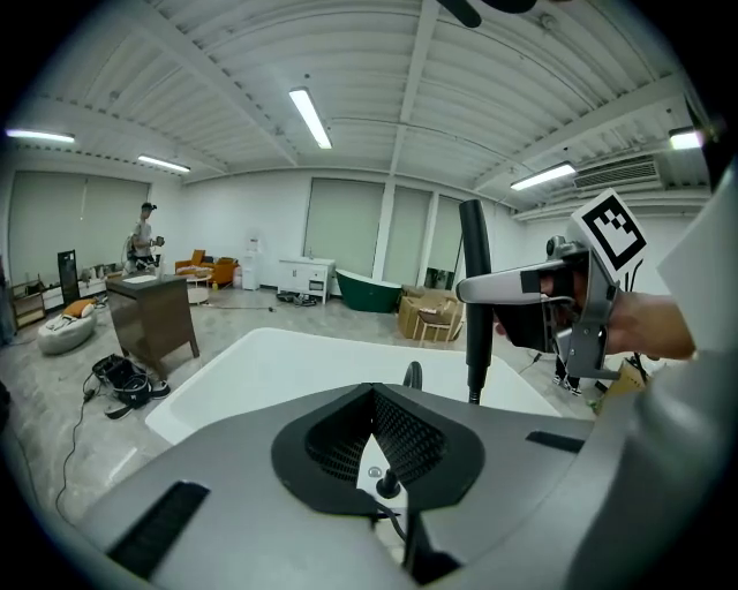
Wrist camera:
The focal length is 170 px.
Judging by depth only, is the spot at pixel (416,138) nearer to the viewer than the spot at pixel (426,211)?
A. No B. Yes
B.

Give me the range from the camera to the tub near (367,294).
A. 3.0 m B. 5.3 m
A.

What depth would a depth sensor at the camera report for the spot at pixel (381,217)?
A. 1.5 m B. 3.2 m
B.

